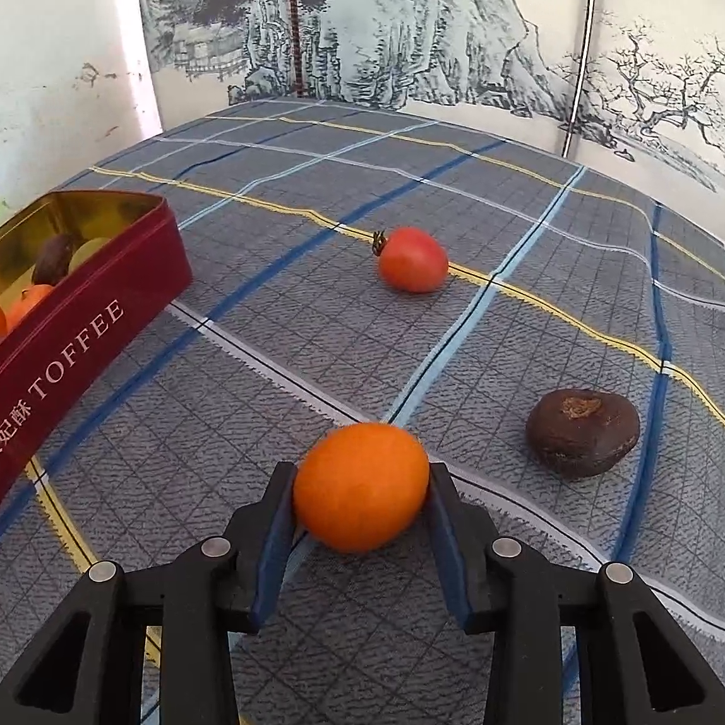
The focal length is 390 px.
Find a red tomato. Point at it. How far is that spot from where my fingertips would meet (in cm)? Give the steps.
Where the fingertips would meet: at (362, 479), depth ≈ 12.9 cm
Red tomato: at (414, 259), depth ≈ 17.6 cm
Ahead = object depth - fingertip depth = 17.6 - 12.9 = 4.7 cm
Right of the fingertips ≈ 2.5 cm
Down from the fingertips ≈ -8.9 cm
Straight-line distance = sqrt(ahead^2 + right^2 + down^2) = sqrt(4.7^2 + 2.5^2 + (-8.9)^2) = 10.4 cm
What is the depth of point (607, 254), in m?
0.225
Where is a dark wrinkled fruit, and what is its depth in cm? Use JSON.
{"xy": [581, 431], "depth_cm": 11.1}
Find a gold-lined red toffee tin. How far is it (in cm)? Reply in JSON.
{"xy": [93, 323], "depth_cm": 14.6}
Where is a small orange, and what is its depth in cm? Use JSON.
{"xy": [361, 485], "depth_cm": 9.6}
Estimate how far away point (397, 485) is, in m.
0.097
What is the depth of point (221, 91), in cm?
66.4
